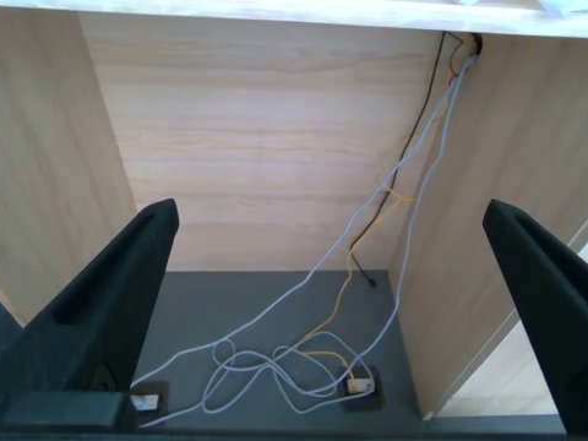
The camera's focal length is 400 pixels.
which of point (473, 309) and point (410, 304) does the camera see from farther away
Point (410, 304) is more distant.
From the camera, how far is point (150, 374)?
Its depth is about 106.4 centimetres.
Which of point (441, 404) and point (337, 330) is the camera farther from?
It would be point (337, 330).
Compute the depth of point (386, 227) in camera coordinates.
Roughly 116.7 centimetres from the viewpoint.
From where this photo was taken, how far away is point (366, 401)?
About 104.9 centimetres from the camera.
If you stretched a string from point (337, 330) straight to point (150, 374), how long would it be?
That's roughly 50.6 centimetres.
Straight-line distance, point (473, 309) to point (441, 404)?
I get 28.0 centimetres.
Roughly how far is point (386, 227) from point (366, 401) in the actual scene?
Straight line: 46.2 centimetres.
